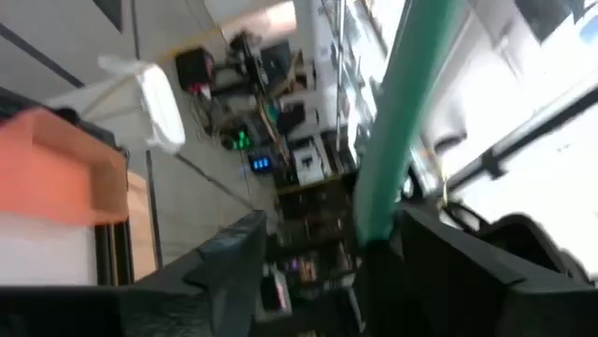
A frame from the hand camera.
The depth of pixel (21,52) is 1.556 m.
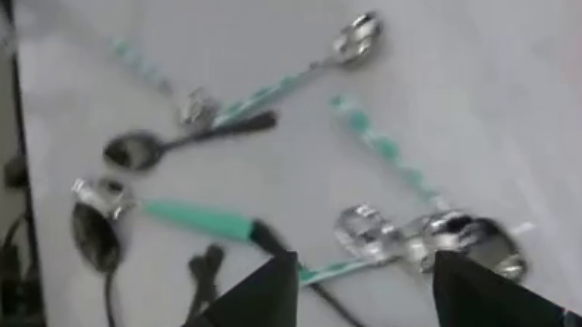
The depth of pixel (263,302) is 0.077 m.
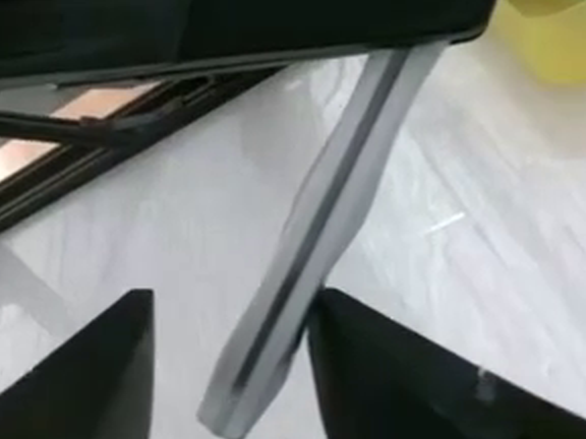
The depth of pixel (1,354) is 0.574 m.
